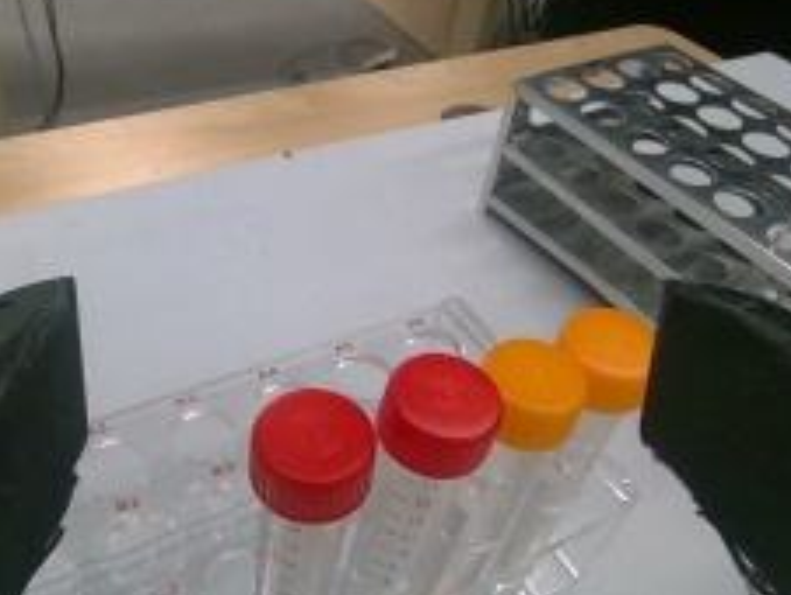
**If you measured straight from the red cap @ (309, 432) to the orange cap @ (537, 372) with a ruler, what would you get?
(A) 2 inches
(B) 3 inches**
(A)

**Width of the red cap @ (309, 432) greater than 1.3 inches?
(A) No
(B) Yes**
(A)

